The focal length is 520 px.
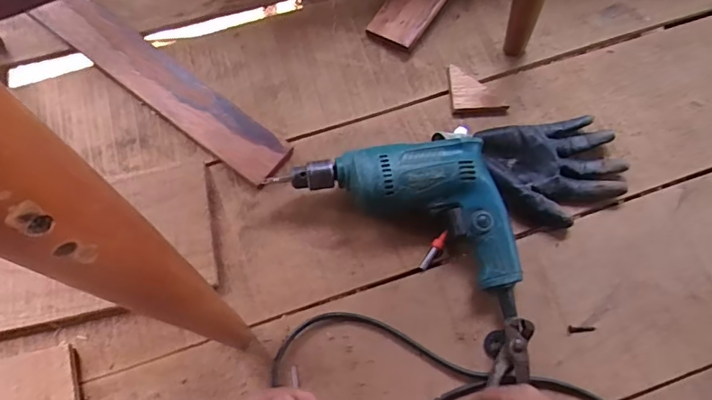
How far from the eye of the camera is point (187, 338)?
0.557 m

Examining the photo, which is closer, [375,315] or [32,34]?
[375,315]

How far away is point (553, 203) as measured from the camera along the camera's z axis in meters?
0.583

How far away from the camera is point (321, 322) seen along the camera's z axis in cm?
56.1

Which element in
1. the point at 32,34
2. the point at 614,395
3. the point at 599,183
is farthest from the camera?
the point at 32,34

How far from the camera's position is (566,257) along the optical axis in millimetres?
585

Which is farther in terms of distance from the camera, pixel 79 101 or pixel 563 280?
pixel 79 101

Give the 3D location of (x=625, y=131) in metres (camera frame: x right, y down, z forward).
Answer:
(0.331, -0.084, 0.642)

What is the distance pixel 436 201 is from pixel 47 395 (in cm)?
44.2

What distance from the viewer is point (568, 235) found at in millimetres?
596

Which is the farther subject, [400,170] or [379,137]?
[379,137]

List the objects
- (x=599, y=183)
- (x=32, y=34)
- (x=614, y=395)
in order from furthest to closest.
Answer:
1. (x=32, y=34)
2. (x=599, y=183)
3. (x=614, y=395)

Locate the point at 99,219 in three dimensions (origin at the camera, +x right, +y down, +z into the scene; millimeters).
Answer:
(-90, 7, 184)

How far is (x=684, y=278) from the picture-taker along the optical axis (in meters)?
0.578

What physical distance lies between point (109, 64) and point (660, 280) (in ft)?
2.290

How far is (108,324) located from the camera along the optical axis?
56.5 cm

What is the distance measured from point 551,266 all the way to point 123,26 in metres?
0.611

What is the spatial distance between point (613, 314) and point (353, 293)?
0.283 meters

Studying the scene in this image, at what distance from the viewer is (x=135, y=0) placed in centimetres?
70.2

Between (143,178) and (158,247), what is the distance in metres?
0.392

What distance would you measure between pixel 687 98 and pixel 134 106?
0.700 m

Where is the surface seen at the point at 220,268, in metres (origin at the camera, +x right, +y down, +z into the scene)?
(-0.150, 0.076, 0.579)

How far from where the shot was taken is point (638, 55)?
0.680m
